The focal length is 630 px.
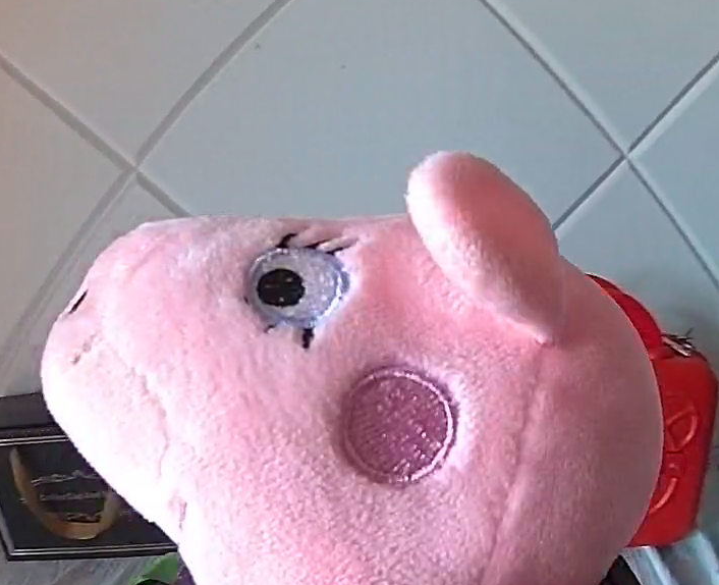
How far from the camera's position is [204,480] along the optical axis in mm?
89

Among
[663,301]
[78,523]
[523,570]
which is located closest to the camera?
[523,570]

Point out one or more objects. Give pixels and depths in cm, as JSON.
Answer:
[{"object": "dark gift box", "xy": [50, 484], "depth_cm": 64.5}, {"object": "pink plush pig", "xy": [345, 484], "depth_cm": 8.6}, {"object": "red toy suitcase", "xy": [681, 433], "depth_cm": 58.8}]

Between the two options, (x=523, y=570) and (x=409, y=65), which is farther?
(x=409, y=65)

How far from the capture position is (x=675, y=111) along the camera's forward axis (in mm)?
743

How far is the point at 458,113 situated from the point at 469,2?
14.3 centimetres

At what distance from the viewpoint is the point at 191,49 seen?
68.0cm

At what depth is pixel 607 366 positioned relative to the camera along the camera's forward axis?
0.313 feet

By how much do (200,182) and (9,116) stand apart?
268 millimetres

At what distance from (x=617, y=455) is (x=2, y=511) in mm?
773

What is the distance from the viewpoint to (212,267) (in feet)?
0.34

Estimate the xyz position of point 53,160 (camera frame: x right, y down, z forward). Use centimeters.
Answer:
(-37.1, -17.2, 68.9)

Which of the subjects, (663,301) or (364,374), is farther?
(663,301)

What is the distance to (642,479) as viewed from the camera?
9.3 cm

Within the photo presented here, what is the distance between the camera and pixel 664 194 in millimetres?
766

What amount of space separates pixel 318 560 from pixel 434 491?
0.02m

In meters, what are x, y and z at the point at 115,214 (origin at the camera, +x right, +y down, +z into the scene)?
(-0.292, -0.101, 0.712)

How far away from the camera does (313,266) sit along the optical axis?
0.10 metres
